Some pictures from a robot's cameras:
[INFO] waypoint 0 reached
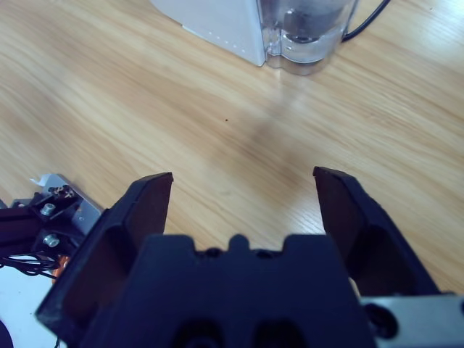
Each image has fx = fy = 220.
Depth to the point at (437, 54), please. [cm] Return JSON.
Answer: {"result_cm": 22.3}
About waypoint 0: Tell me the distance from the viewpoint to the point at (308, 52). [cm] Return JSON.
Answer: {"result_cm": 21.2}
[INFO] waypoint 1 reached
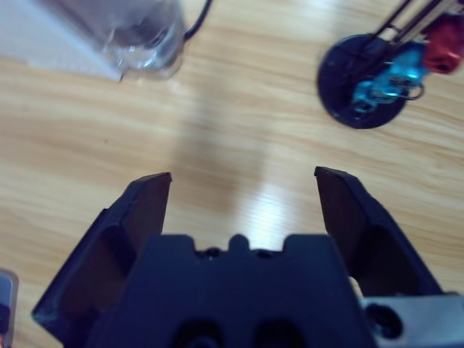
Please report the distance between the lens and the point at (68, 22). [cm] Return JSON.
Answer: {"result_cm": 16.4}
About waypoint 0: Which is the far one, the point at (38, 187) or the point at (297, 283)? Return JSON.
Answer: {"result": "point at (38, 187)"}
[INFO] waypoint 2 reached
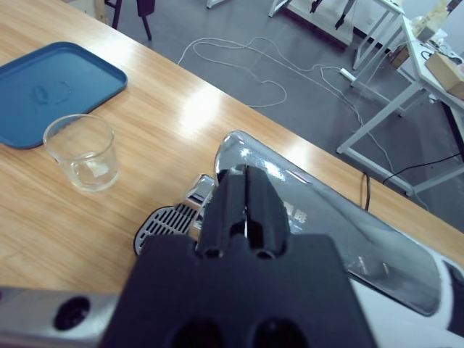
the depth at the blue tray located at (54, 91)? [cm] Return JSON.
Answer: {"result_cm": 36.6}
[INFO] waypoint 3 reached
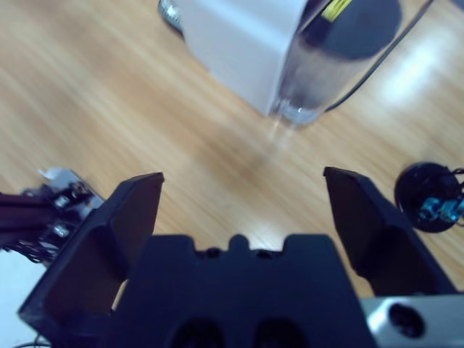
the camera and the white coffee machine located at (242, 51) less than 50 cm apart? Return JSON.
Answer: {"result": true}
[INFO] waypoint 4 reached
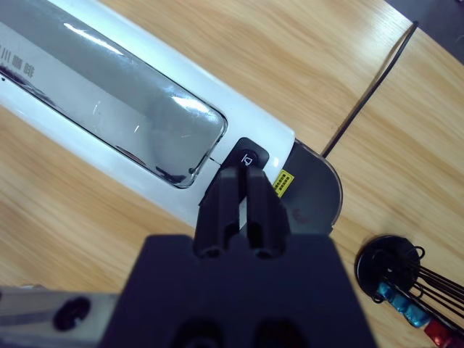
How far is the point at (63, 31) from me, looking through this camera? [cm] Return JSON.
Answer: {"result_cm": 11.5}
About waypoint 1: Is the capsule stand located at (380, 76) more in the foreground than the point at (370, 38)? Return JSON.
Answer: {"result": true}
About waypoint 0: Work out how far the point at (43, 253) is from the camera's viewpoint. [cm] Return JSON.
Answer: {"result_cm": 27.3}
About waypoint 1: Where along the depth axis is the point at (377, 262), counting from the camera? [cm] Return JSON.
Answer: {"result_cm": 7.3}
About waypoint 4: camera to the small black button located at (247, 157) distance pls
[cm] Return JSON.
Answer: {"result_cm": 12.1}
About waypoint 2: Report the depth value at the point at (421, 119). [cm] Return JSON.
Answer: {"result_cm": 271.3}
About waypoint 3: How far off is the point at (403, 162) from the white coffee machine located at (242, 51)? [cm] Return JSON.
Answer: {"result_cm": 30.4}
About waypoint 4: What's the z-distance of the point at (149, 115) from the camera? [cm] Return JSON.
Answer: {"result_cm": 11.9}
